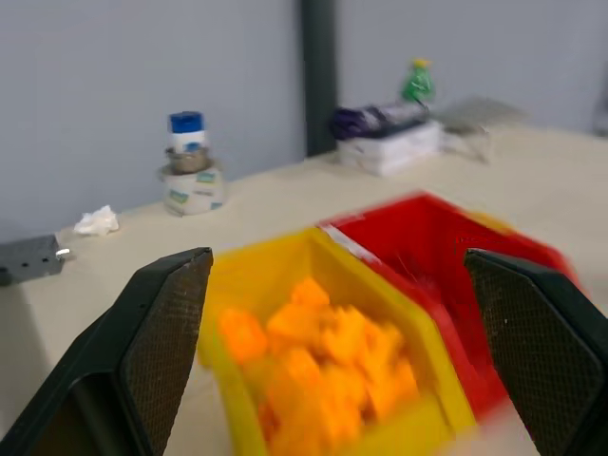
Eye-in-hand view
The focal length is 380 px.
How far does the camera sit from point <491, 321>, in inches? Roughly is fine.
4 inches.
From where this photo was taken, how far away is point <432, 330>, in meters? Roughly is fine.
0.21 meters.
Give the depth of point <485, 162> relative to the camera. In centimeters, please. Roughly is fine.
62 centimeters.
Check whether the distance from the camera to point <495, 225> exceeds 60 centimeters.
Nope.
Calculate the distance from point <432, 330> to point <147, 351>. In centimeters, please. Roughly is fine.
18 centimeters.
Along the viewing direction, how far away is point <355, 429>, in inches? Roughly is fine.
7 inches.
